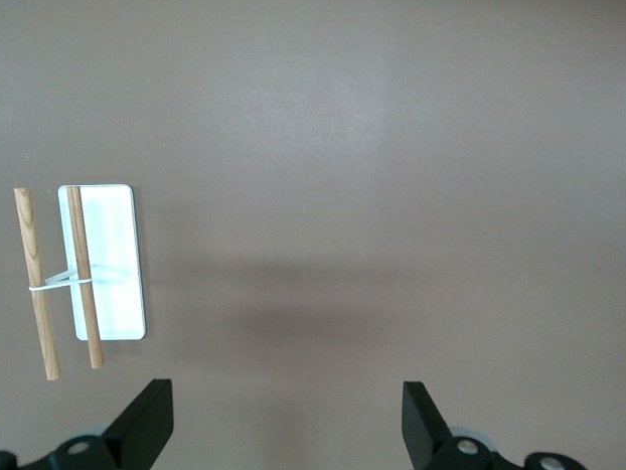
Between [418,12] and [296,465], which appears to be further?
[296,465]

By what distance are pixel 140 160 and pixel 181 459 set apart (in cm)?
48.4

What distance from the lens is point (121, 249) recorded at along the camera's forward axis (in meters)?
0.584

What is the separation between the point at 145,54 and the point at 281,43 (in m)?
0.191

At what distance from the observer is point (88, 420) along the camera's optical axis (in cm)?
62.2

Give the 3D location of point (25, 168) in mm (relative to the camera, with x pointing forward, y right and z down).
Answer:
(566, -419, -97)

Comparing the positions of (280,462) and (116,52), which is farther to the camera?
(280,462)

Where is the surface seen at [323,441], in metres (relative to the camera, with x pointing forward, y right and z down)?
(0.630, 0.017, 0.338)

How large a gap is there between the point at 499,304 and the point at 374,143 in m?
0.316

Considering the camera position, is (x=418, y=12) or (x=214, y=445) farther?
(x=214, y=445)

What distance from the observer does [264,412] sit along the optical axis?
624 mm

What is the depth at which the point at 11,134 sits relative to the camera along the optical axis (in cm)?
56.1

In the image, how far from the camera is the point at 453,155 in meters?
0.568

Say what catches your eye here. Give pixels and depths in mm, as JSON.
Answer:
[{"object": "rack", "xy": [115, 258], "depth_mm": 586}]

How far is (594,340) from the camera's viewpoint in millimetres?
611

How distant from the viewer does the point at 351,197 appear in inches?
22.67

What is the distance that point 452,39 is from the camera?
547 mm

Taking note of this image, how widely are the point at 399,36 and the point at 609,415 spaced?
682mm
